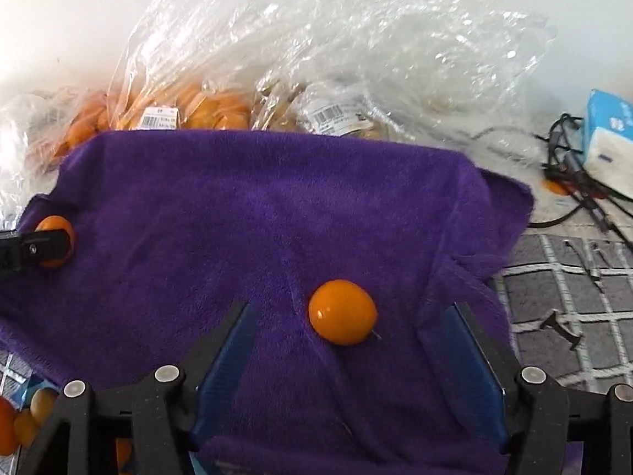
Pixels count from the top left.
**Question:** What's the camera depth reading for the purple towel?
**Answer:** 21.6 cm.

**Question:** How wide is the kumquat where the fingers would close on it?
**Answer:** 3.4 cm.

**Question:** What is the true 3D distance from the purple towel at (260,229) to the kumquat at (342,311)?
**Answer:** 8.9 cm.

